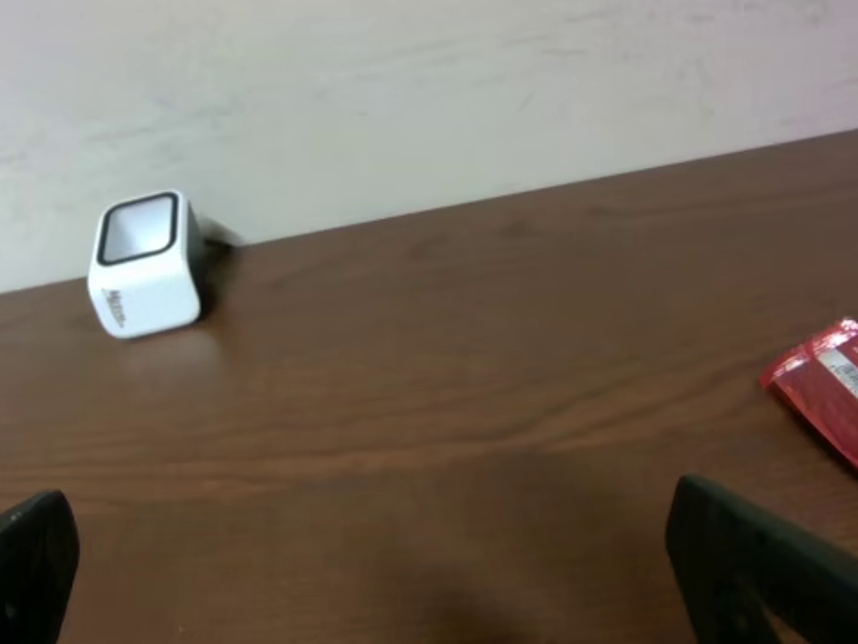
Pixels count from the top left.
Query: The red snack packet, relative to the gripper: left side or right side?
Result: Right
